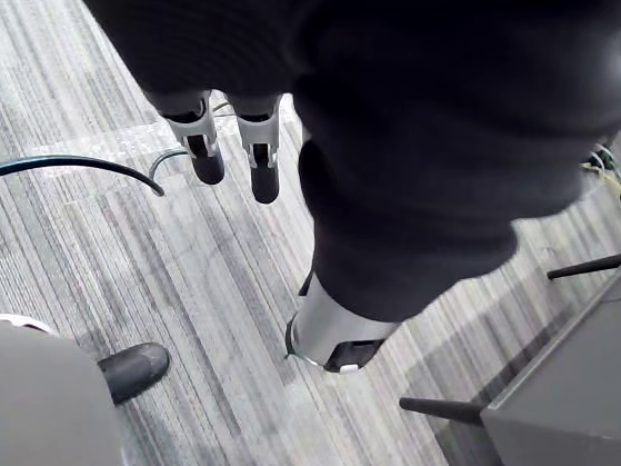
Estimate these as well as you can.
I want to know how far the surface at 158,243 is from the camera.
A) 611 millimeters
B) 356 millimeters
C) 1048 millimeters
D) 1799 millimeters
A

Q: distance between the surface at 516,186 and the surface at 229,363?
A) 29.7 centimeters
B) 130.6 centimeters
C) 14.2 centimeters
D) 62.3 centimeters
D

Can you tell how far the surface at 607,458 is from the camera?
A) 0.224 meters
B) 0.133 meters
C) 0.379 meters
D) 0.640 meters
C

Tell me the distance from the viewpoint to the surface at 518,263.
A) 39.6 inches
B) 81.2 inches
A

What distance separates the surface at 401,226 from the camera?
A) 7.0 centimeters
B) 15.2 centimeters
A

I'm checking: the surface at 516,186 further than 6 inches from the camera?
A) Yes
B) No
B

